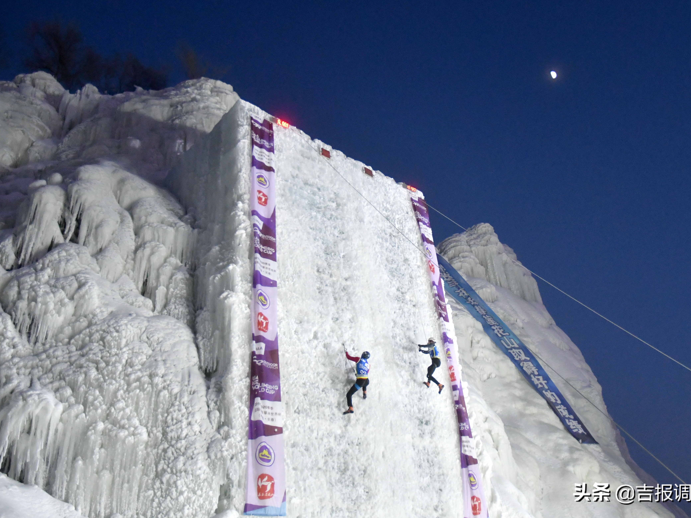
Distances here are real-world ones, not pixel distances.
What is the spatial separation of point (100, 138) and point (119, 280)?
24.8 ft

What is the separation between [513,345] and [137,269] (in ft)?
39.2

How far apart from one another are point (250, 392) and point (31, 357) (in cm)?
268

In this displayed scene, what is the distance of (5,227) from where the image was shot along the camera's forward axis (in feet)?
28.6

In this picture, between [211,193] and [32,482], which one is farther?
[211,193]

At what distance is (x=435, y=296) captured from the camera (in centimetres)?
1075

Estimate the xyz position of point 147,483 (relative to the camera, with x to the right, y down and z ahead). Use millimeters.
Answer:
(-2220, 2520, 5994)

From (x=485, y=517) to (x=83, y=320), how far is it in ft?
22.9

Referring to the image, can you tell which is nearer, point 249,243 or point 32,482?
point 32,482

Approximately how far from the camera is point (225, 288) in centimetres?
760

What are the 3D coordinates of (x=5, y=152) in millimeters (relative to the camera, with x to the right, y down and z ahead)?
(-7971, -2498, 12552)

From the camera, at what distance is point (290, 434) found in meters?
7.09

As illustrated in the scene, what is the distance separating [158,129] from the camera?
13.8 metres

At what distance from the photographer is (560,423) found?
563 inches

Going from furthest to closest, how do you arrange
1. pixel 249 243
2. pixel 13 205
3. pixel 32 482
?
1. pixel 13 205
2. pixel 249 243
3. pixel 32 482

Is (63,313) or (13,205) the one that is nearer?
(63,313)

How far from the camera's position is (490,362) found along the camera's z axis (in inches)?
620

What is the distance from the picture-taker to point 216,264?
8011 mm

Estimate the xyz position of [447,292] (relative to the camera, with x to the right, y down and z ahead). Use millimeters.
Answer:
(3542, 1149, 18499)

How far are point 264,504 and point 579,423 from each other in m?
10.9

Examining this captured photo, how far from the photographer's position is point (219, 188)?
29.3 feet

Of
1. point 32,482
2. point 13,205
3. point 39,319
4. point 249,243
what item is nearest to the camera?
point 32,482

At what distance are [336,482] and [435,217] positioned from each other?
1367 inches
